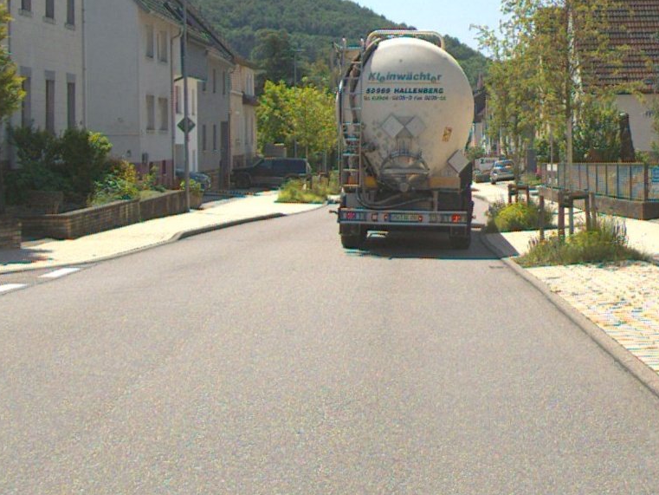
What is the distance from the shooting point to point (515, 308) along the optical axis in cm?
1497

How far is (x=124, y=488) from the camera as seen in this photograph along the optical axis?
6.76 m

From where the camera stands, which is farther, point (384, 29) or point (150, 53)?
point (150, 53)

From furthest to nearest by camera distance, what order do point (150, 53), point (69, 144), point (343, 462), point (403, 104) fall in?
point (150, 53) → point (69, 144) → point (403, 104) → point (343, 462)

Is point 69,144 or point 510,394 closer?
point 510,394

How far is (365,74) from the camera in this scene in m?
24.5

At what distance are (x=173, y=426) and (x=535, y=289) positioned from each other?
948 cm

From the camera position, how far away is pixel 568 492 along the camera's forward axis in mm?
6558

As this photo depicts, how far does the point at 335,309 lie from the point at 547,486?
810 cm

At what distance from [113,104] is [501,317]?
41.5m

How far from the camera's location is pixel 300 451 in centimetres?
755

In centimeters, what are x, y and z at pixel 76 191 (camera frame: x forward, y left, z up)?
(3583, 631, 137)

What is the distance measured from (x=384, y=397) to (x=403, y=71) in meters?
15.7

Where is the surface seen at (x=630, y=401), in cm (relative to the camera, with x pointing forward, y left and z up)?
(901, -196, -96)

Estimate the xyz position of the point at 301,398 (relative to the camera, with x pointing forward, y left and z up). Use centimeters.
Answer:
(923, 17, -93)

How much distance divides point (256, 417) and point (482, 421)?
4.50 feet

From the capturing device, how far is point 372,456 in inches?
291

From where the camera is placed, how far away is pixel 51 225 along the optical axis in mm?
28657

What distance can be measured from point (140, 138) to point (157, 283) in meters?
36.2

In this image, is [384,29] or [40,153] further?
[40,153]

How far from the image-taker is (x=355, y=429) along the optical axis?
26.6 ft

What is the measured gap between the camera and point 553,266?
20.5m

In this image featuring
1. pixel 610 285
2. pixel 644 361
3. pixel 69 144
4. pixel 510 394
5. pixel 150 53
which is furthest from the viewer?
pixel 150 53
